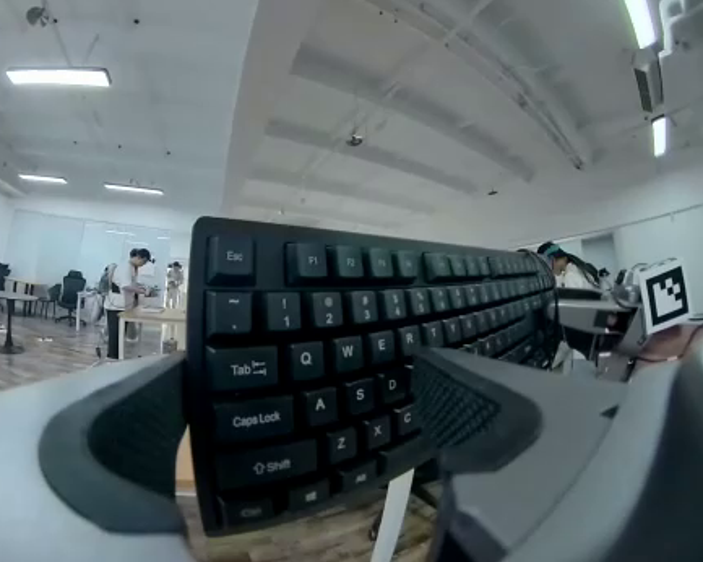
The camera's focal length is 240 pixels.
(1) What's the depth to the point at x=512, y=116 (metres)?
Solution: 2.83
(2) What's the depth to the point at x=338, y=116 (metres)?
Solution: 3.10
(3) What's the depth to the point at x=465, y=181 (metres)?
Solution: 5.44
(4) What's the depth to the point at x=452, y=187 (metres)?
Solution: 5.51
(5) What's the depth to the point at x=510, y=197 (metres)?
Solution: 5.37
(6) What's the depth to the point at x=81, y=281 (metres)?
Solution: 3.25
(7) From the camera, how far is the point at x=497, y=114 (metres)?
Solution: 2.85
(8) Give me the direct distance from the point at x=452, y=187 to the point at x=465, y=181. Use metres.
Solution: 0.36
